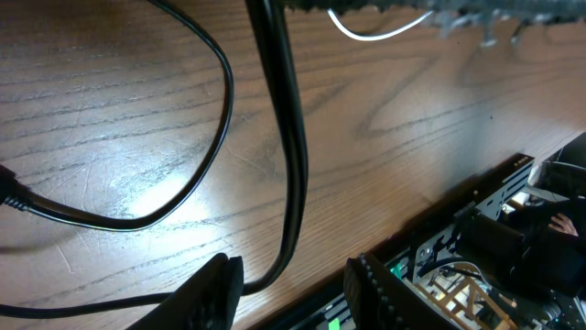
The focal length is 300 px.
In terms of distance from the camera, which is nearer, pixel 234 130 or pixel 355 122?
pixel 234 130

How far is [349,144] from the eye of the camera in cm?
25.5

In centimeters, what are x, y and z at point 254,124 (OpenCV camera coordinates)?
(-2.7, -2.7, 19.8)

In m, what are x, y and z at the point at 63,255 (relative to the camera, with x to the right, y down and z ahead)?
(-0.129, 0.050, 0.164)

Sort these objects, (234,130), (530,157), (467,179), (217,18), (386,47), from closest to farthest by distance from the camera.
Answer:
1. (217,18)
2. (234,130)
3. (386,47)
4. (467,179)
5. (530,157)

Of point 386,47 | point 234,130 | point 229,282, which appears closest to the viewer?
point 229,282

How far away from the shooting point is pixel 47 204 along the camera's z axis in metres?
0.15

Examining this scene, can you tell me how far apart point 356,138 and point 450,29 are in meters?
0.14

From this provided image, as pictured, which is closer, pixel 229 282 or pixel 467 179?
pixel 229 282

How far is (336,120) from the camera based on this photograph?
0.774ft

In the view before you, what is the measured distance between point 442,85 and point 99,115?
29.2 centimetres

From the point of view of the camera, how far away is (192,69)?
0.537 ft

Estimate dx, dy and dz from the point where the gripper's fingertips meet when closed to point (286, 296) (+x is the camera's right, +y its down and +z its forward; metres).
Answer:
(-0.008, 0.093, 0.193)

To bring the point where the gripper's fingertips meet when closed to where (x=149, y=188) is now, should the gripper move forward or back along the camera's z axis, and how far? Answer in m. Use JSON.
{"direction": "forward", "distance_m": 0.081}

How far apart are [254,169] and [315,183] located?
2.41 inches

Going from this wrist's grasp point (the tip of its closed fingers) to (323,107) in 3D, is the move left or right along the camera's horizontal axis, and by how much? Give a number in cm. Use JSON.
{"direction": "right", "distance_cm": 2.2}

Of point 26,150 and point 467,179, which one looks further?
point 467,179

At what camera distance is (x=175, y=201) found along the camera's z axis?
188 millimetres

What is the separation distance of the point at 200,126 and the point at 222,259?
0.11 metres

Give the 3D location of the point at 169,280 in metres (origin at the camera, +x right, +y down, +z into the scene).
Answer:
(-0.088, 0.081, 0.208)

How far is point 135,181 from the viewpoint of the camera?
0.558 ft

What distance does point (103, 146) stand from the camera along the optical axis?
0.506ft

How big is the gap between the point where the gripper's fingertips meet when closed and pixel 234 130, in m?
0.12

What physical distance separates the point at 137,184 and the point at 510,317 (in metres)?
0.38

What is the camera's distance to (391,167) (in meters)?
0.30

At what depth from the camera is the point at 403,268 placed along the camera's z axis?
14.32 inches

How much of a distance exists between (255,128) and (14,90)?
0.12m
